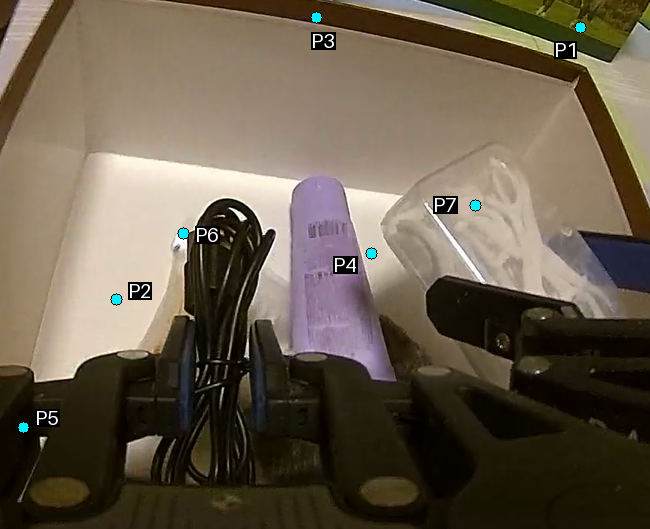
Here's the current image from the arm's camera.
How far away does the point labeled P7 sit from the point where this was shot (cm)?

18.6cm

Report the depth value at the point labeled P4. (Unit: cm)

30.0cm

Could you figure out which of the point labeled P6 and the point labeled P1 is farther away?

the point labeled P1

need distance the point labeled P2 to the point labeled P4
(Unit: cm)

13.3cm

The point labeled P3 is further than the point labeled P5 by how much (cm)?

14.1cm

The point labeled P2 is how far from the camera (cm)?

24.9cm

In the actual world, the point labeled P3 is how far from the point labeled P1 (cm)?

35.9cm

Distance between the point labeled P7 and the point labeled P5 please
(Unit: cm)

15.3cm

